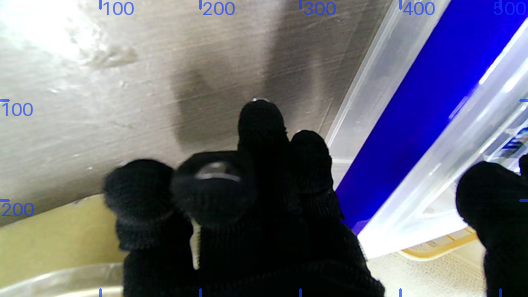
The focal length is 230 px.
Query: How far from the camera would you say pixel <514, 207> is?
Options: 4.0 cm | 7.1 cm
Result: 7.1 cm
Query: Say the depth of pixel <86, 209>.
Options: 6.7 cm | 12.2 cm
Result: 12.2 cm
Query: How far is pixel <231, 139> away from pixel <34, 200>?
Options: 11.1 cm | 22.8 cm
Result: 11.1 cm
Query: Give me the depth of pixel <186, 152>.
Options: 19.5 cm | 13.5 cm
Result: 13.5 cm
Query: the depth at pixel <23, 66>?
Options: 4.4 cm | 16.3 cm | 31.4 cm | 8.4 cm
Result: 8.4 cm
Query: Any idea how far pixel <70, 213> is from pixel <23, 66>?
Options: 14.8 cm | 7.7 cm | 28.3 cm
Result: 7.7 cm
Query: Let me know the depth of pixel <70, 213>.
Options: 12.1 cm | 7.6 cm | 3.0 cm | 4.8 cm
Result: 12.1 cm
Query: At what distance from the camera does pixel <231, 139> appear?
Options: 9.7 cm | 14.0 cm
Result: 14.0 cm
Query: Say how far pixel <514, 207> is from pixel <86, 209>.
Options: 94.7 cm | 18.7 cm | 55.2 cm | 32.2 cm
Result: 18.7 cm
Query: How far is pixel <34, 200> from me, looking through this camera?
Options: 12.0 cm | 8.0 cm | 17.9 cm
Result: 12.0 cm
